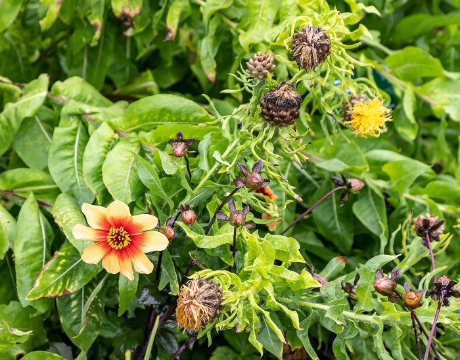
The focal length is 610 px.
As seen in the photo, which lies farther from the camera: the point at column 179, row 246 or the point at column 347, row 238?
The point at column 347, row 238.
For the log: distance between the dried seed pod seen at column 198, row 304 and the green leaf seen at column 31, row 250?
Around 220 millimetres.
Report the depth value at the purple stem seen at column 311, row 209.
Around 582 millimetres.
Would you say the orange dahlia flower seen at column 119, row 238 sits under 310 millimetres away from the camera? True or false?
False.
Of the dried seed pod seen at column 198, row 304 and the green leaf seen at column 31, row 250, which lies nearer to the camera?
The dried seed pod.
